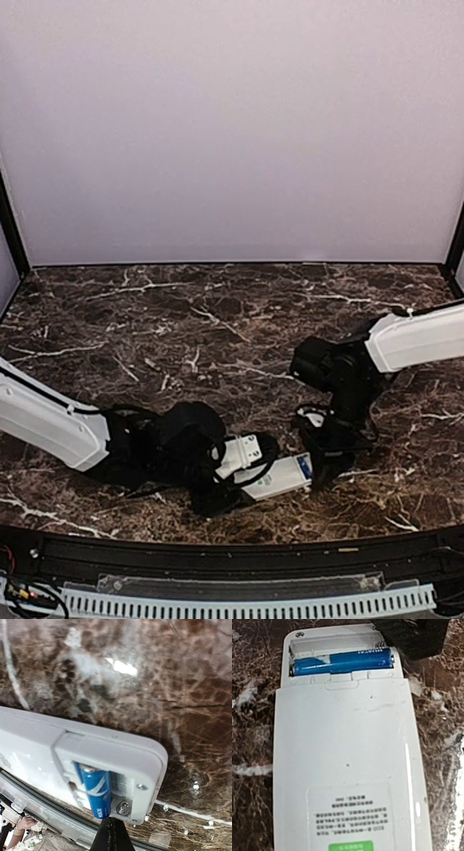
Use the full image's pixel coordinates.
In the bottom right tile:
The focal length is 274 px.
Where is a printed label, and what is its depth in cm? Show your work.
Position in the image: (350, 835)
Edge pixels: (308, 833), (393, 827)
Span in pixels = √((393 − 308)² + (833 − 827)²) = 85 px
Real span ≈ 2.8 cm
Depth = focal length × real span / span in pixels = 274 × 2.8 / 85 = 9.0 cm
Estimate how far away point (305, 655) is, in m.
0.12
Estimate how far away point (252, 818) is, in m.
0.11
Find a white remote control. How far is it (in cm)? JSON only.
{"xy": [352, 803], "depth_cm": 9.1}
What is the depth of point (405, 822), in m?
0.09
